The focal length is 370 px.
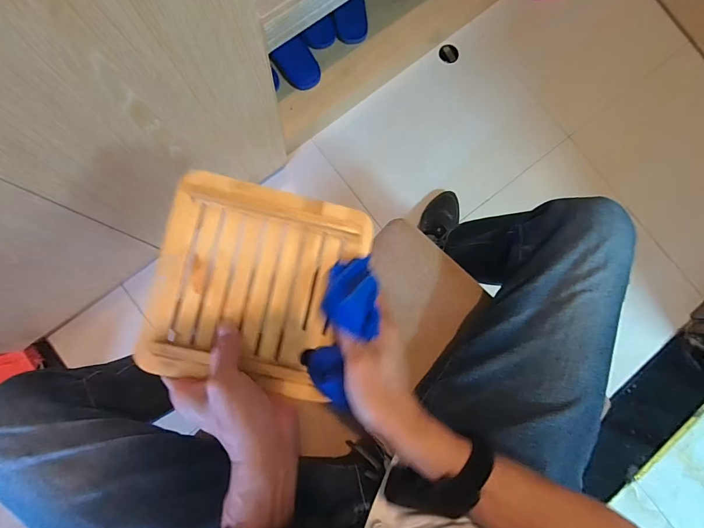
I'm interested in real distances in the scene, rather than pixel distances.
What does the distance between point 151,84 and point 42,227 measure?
0.288m

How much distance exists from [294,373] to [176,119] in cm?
41.3

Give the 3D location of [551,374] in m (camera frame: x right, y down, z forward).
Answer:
(0.223, 0.123, 0.417)

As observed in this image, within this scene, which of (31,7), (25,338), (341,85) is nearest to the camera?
(31,7)

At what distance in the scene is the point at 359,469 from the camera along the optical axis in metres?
0.428

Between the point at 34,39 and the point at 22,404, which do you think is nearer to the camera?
the point at 34,39

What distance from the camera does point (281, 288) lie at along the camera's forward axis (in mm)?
356

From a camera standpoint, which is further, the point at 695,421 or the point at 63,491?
the point at 695,421

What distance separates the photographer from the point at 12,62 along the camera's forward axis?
1.098 ft

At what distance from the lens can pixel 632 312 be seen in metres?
1.087

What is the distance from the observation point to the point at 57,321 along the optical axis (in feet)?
2.700

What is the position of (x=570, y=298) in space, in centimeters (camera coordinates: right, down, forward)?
(25.3, 4.0, 43.4)

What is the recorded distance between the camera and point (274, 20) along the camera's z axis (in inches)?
22.07

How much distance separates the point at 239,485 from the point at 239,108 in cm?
55.1

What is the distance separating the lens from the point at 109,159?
1.694ft

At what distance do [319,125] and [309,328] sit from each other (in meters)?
0.770

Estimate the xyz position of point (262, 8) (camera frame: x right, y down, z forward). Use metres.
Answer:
(-0.130, -0.373, 0.545)

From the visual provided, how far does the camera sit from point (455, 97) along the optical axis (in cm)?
108.4

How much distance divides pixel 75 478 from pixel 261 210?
33.7 cm

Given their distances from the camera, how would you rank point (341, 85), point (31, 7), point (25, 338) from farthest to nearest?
point (341, 85) > point (25, 338) > point (31, 7)

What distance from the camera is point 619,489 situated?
1002 millimetres

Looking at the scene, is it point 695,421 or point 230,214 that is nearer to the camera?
point 230,214

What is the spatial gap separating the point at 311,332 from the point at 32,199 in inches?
17.05
